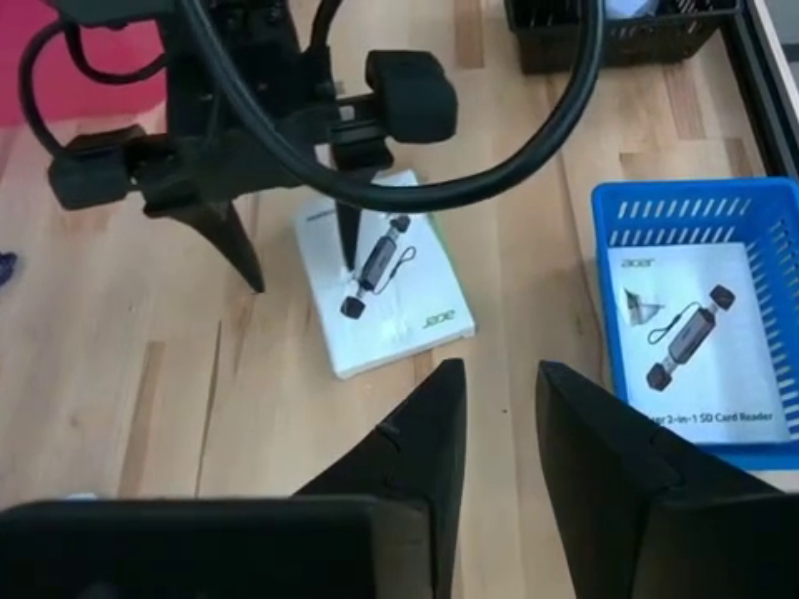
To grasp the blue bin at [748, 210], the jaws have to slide right.
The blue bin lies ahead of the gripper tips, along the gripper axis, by 21 centimetres.
